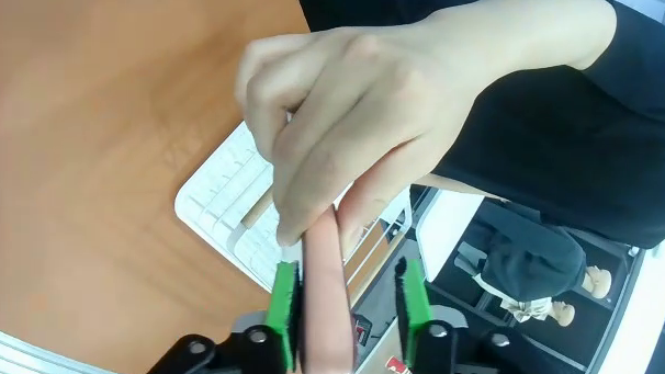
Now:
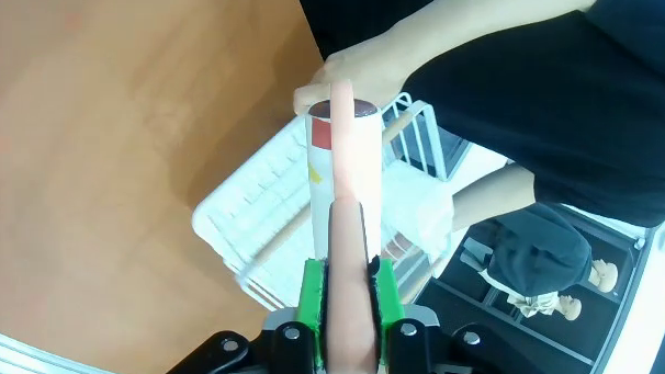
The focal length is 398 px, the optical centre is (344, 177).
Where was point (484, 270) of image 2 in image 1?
[478, 274]
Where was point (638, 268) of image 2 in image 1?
[631, 275]
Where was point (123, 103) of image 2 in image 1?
[123, 102]
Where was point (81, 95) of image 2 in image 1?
[82, 94]
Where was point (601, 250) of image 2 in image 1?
[595, 257]
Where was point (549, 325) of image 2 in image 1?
[542, 330]
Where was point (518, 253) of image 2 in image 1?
[512, 259]
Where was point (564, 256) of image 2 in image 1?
[558, 262]
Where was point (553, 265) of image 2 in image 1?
[547, 271]
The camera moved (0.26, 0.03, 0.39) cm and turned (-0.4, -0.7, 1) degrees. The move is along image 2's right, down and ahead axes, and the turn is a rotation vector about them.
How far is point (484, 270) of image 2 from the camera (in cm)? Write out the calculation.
Same point in image 1: (478, 274)
Lens distortion: too large to triangulate
Depth ≈ 260.7 cm
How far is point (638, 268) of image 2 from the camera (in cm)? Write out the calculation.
Same point in image 1: (631, 275)
Lens distortion: too large to triangulate
Depth ≈ 393.9 cm
